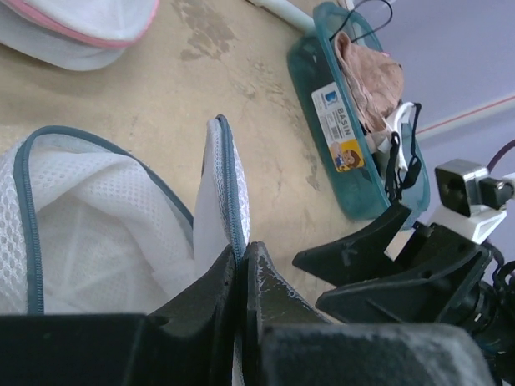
Q1. Please tell me how long the label seen at (342, 144) is.
A. 17.8 centimetres
B. 12.3 centimetres
A1. B

